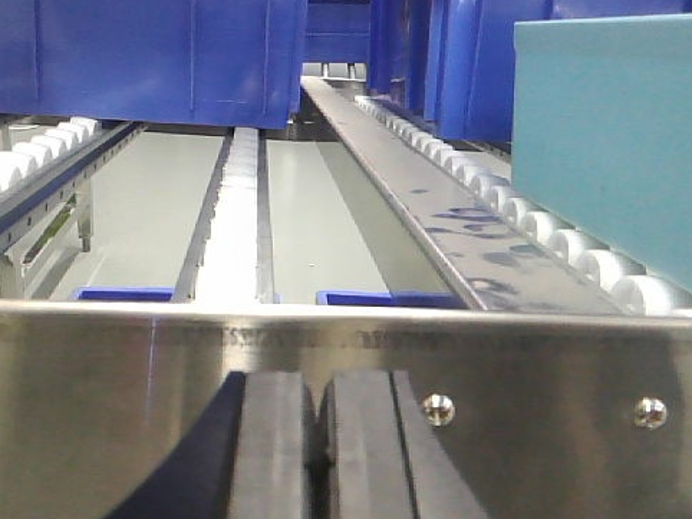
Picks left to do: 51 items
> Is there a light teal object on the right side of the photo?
Yes, there is a light teal object on the right side.
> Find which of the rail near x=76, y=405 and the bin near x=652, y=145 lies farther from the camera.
My answer is the bin.
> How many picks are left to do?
51 items
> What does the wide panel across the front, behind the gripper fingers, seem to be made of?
It seems to be made of shiny metal, like steel.
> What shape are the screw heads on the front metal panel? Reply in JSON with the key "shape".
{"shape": "round"}
